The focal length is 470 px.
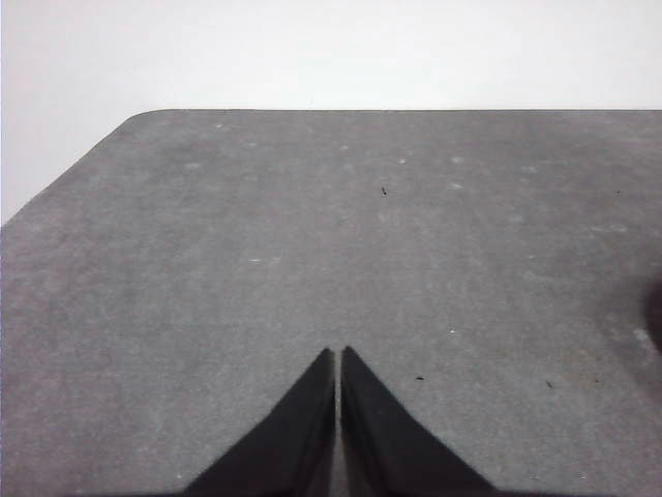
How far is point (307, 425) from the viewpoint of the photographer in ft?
0.275

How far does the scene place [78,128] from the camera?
26.93 inches

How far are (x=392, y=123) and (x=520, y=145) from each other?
0.170 meters

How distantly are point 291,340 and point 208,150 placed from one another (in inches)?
13.31

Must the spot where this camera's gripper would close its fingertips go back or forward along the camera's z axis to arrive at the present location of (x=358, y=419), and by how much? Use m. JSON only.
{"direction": "back", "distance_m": 0.036}

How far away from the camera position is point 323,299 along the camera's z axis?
327 millimetres

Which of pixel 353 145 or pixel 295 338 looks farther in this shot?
pixel 353 145

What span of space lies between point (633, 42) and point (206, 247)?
0.657 meters

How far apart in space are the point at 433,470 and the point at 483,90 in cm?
69.6

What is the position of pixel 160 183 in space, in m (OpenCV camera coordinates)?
(-0.181, -0.067, 0.480)

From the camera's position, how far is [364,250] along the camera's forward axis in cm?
38.2

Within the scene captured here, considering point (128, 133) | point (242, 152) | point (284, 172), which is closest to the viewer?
point (284, 172)

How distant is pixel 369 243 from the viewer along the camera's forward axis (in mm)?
389

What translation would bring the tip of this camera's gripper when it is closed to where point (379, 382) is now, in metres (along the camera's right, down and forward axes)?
(0.008, -0.001, -0.022)

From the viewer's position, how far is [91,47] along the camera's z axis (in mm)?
631

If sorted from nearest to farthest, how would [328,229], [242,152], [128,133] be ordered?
[328,229]
[242,152]
[128,133]

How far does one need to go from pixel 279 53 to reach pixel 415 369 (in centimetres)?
51.7

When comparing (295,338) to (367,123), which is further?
(367,123)

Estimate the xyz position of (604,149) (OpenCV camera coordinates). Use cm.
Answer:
(32.2, -12.1, 57.2)

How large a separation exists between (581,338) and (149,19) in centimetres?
62.5

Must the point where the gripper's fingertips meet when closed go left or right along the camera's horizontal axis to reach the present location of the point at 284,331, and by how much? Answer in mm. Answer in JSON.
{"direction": "left", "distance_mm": 35}

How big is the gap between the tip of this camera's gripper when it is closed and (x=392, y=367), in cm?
16.2

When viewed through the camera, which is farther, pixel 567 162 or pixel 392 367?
pixel 567 162

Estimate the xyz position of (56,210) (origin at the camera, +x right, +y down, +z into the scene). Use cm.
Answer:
(-25.7, -3.5, 42.9)

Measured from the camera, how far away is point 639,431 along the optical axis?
0.793ft

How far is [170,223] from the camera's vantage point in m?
0.414

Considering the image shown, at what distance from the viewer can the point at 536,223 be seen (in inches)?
16.57
